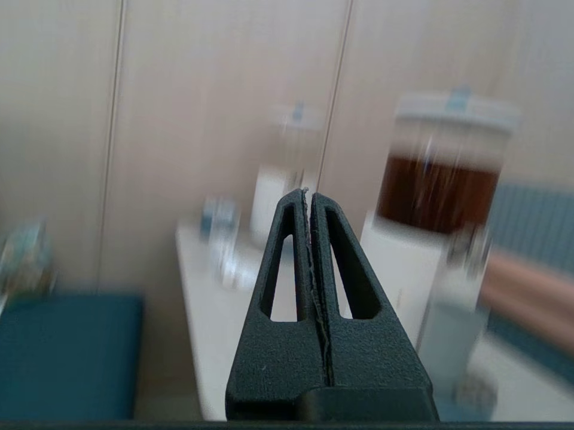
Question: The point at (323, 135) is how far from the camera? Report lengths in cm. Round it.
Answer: roughly 165 centimeters

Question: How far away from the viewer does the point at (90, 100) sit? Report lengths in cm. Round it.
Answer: roughly 131 centimeters

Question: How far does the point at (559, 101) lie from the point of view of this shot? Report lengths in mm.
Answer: roughly 1679 millimeters

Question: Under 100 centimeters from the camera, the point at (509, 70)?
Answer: no

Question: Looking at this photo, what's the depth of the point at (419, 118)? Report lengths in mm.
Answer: roughly 620 millimeters

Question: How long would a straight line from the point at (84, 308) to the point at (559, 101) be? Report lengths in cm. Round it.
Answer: roughly 203 centimeters

